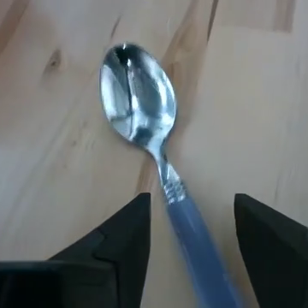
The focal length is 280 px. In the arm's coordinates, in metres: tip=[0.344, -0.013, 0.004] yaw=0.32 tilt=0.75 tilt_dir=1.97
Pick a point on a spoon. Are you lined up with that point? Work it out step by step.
Spoon: pixel (138, 95)
Spot straight below the gripper: (194, 209)
Gap right in the image ≈ -0.024 m
Gap up in the image ≈ 0.053 m
Image right, in the arm's axes = (cos(yaw), sin(yaw)) = (cos(0.32), sin(0.32)) = (0.949, 0.315)
Image up, in the arm's axes = (-sin(yaw), cos(yaw)) = (-0.315, 0.949)
Move = gap right · image right + gap up · image up = -0.024 · (0.949, 0.315) + 0.053 · (-0.315, 0.949) = (-0.039, 0.043) m
Goal = tip + move = (0.344, -0.013) + (-0.039, 0.043) = (0.305, 0.030) m
Length of the move = √((-0.039)² + 0.043²) = 0.058 m
Lined up (within 0.02 m)? 0.058 ≥ 0.02, so no
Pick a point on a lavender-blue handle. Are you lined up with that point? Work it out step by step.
Lavender-blue handle: pixel (183, 215)
Spot straight below the gripper: (194, 209)
Gap right in the image ≈ -0.004 m
Gap up in the image ≈ -0.003 m
Image right, in the arm's axes = (cos(yaw), sin(yaw)) = (cos(0.32), sin(0.32)) = (0.949, 0.315)
Image up, in the arm's axes = (-sin(yaw), cos(yaw)) = (-0.315, 0.949)
Move = gap right · image right + gap up · image up = -0.004 · (0.949, 0.315) + (-0.003) · (-0.315, 0.949) = (-0.003, -0.004) m
Goal = tip + move = (0.344, -0.013) + (-0.003, -0.004) = (0.341, -0.017) m
Length of the move = √((-0.003)² + (-0.004)²) = 0.005 m
Lined up (within 0.02 m)? 0.005 < 0.02, so yes
